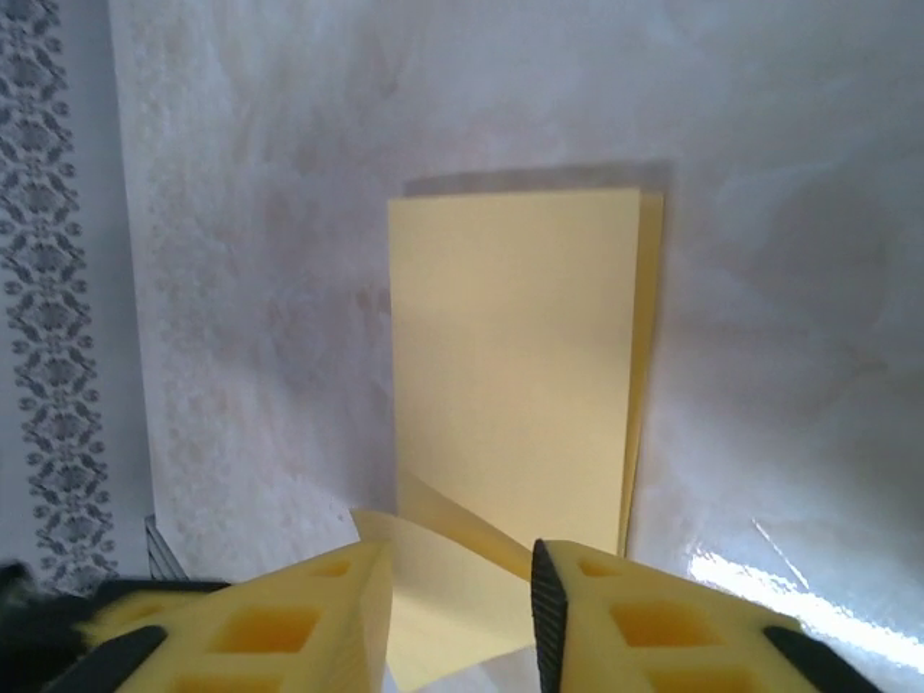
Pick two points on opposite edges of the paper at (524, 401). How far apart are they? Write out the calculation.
Physical size ≈ 9.9 cm
Endpoints: (524, 194), (524, 546)
Apparent size = 546 - 194 = 352 px
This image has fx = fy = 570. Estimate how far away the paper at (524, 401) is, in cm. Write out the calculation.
Depth = focal length * physical size / apparent size = 570 * 9.9 / 352 = 16.0 cm
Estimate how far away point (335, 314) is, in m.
0.239
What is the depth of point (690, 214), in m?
0.116
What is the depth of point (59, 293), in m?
0.580
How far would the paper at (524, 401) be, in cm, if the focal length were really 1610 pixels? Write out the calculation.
Depth = focal length * physical size / apparent size = 1610 * 9.9 / 352 = 45.3 cm
